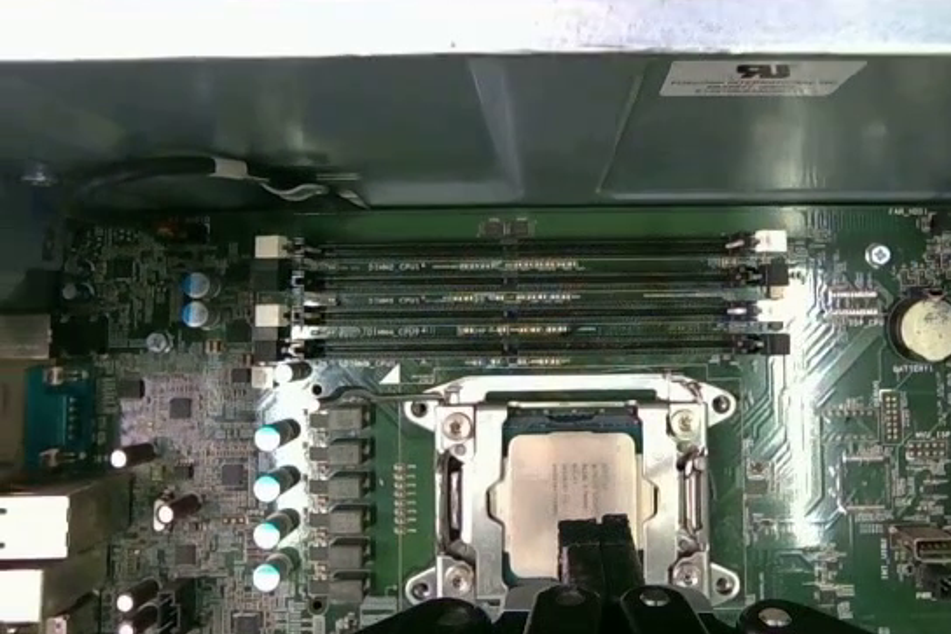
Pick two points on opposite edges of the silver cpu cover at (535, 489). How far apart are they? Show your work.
Physical size ≈ 8.2 cm
Opposite edges: (436, 489), (707, 489)
Apparent size = 707 − 436 = 271 px
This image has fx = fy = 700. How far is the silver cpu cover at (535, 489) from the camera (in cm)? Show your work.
Depth = focal length × physical size / apparent size = 700 × 8.2 / 271 = 21.2 cm
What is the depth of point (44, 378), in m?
0.21
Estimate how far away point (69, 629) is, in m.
0.20
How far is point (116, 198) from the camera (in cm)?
19.4
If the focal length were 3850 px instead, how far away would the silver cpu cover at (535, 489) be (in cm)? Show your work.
Depth = focal length × physical size / apparent size = 3850 × 8.2 / 271 = 116.5 cm
